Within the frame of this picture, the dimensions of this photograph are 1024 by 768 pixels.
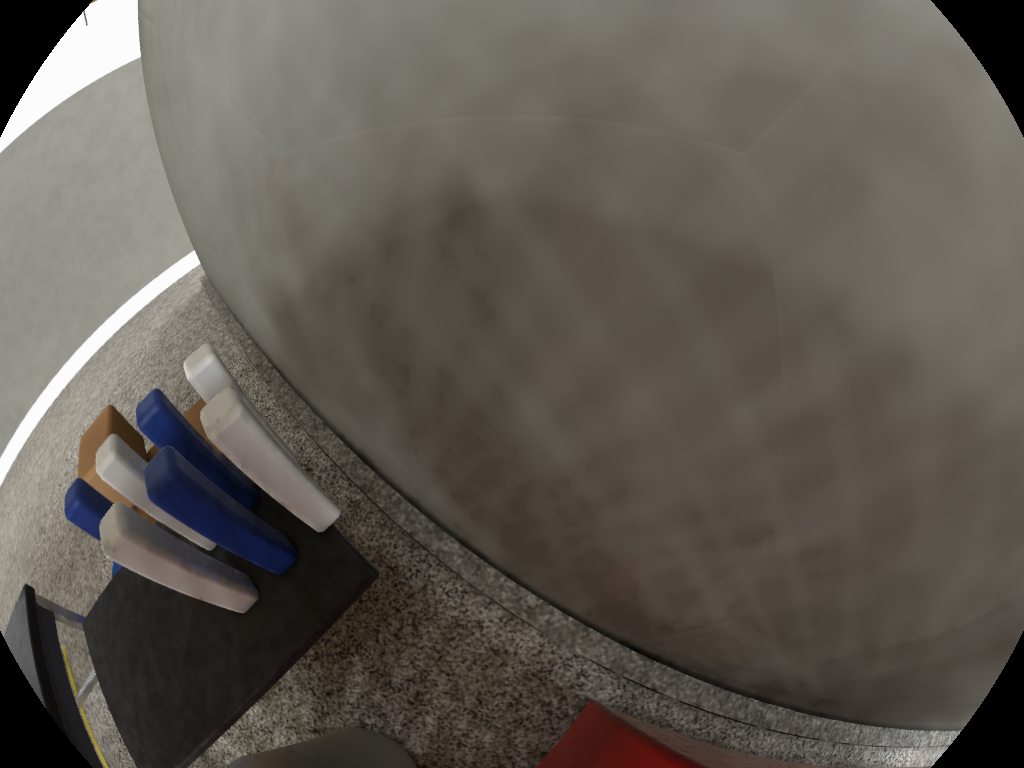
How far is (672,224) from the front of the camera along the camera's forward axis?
15.4 cm

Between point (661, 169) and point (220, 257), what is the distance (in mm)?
2042

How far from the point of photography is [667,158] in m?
0.132

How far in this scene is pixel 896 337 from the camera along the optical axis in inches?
3.77

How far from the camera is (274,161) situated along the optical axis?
0.352 m

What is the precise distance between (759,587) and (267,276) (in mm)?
1194

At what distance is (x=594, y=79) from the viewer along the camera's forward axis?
0.122 meters

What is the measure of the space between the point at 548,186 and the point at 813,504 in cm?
30.9

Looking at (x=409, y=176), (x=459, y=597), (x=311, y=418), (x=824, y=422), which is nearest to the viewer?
(x=824, y=422)

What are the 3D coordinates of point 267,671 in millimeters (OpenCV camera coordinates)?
(-442, 519, 346)

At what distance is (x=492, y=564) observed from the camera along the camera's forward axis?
1.234 meters

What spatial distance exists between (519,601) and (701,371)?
46.07 inches

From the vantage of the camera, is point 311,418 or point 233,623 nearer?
point 233,623

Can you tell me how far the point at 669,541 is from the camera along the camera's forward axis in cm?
34.9

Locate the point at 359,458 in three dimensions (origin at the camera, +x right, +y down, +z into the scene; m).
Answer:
(-0.712, 0.348, 1.466)

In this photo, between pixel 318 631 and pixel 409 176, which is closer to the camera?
pixel 409 176

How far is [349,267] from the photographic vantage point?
0.401m

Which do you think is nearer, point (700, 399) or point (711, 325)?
point (711, 325)

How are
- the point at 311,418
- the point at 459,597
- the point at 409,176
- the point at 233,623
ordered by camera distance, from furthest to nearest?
the point at 311,418, the point at 459,597, the point at 233,623, the point at 409,176

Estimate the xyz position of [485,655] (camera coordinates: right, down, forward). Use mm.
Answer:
(-102, 1043, 1025)

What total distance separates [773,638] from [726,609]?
0.150m

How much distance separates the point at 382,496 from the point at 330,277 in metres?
1.126

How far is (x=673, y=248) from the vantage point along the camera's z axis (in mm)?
163
